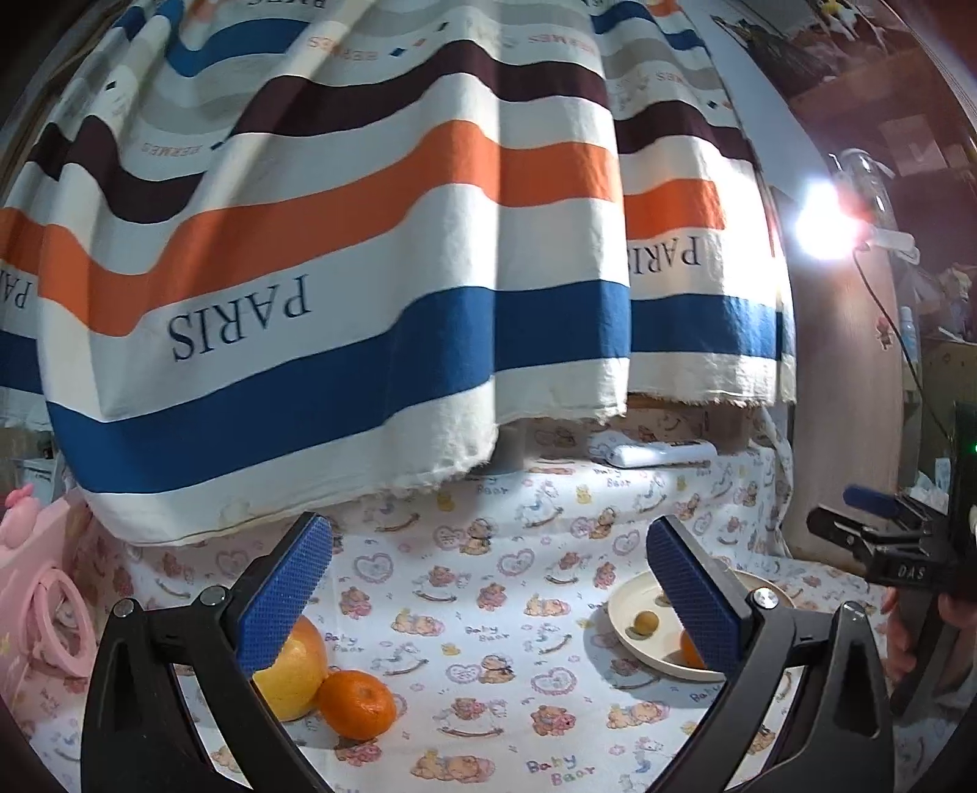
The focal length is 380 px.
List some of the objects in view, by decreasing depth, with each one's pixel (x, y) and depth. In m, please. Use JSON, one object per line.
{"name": "small brown round fruit", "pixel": [646, 623], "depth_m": 0.276}
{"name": "white plate", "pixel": [661, 651], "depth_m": 0.245}
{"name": "yellow grapefruit", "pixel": [289, 687], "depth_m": 0.153}

